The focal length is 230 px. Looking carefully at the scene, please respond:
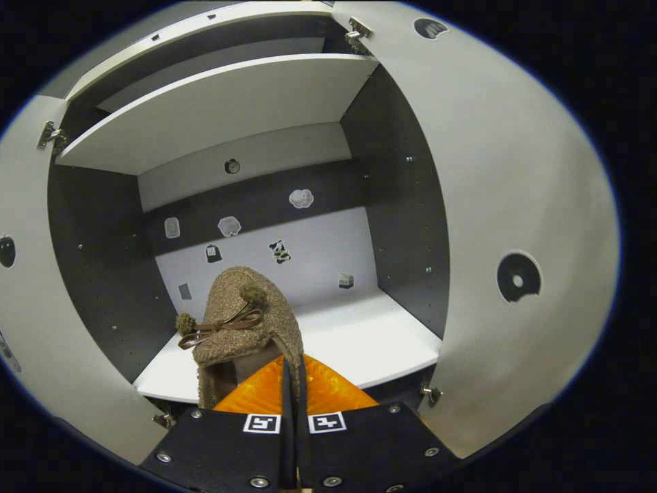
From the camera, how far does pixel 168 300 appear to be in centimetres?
42.2

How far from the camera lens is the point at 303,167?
1.487 feet

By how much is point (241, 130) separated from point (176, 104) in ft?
0.626

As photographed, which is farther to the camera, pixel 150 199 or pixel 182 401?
pixel 150 199

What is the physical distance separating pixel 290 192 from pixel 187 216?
24.3 centimetres

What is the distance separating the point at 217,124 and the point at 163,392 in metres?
0.546

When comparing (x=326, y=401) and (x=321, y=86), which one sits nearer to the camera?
(x=326, y=401)

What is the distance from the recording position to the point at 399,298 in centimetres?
42.7

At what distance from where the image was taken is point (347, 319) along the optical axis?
423 millimetres

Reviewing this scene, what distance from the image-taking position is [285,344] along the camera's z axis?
0.421ft

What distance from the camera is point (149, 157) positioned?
0.315 metres

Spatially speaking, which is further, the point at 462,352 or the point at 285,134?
the point at 285,134

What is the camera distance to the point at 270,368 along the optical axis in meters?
0.109

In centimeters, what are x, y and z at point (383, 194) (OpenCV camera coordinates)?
(10.4, -10.6, 38.5)

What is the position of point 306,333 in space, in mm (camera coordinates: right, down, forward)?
(-38, 190, 393)

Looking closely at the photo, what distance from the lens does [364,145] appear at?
1.265 feet

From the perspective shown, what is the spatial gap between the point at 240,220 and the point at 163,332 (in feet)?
1.153
